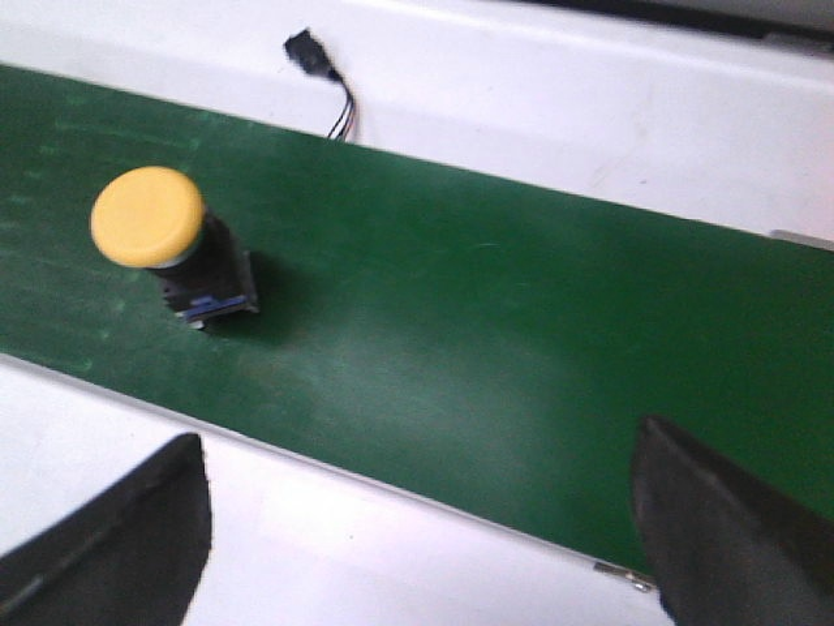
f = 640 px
**After giving the photo a quarter turn to the right, is the gripper above or below the small black connector located at (x=305, y=51)?**
below

**If the small black connector located at (x=305, y=51) were moved to the other side of the yellow button located at (x=146, y=221), which way would it travel in the picture, right or left?**
left

**Scrolling through this picture from its upper end, which of the yellow button located at (x=146, y=221) or the small black connector located at (x=305, y=51) do you come across first?**
the small black connector

**With focus locked on the small black connector located at (x=305, y=51), does the yellow button located at (x=146, y=221) sit behind the focus or in front of the focus?**
in front of the focus

**Because of the yellow button located at (x=146, y=221), which side of the frame is the risky lane, left or right?**
left

